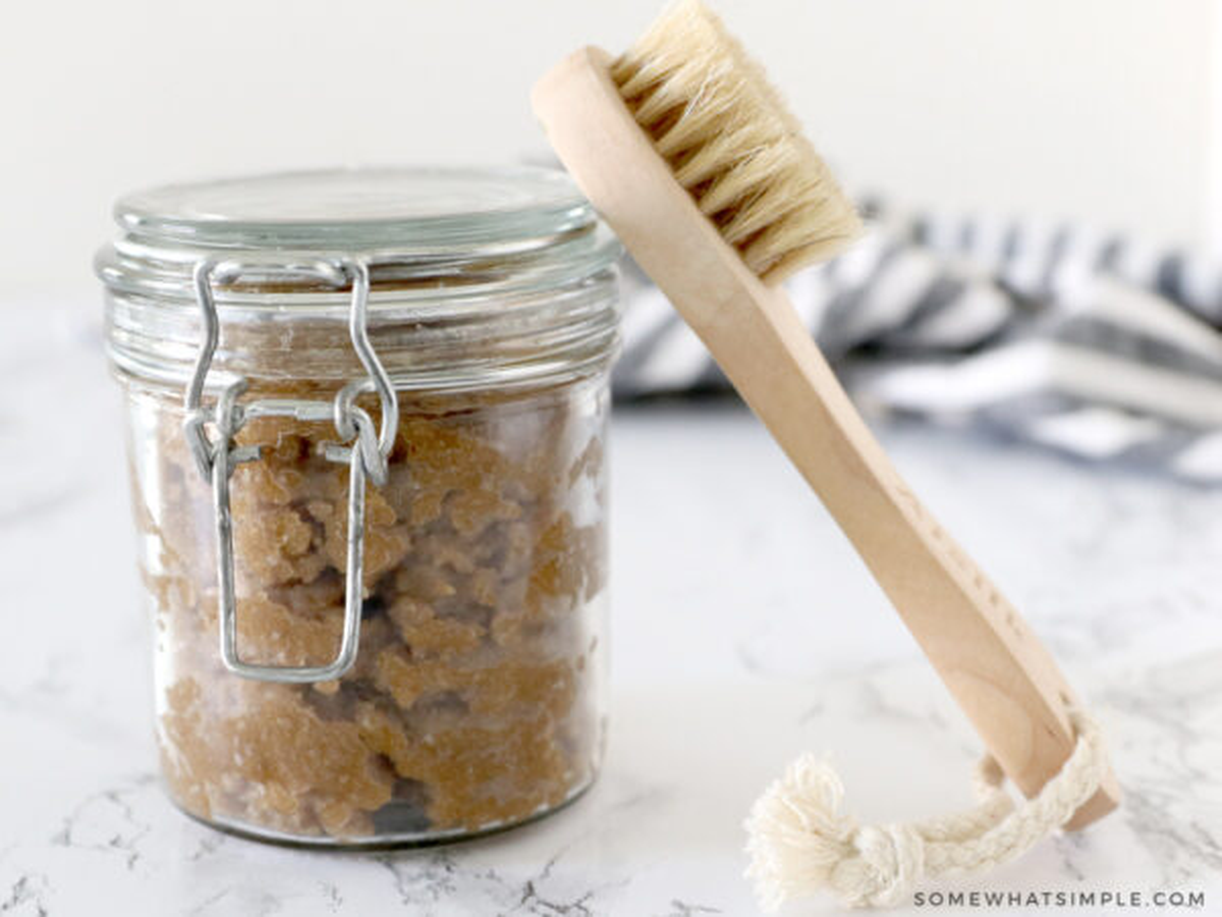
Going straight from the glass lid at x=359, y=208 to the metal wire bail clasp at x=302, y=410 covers 4.5 centimeters.
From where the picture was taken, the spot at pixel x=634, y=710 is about 47.1 centimeters away.
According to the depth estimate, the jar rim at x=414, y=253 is 38.1 centimeters from the camera.
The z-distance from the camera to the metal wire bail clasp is 37.5 centimeters.
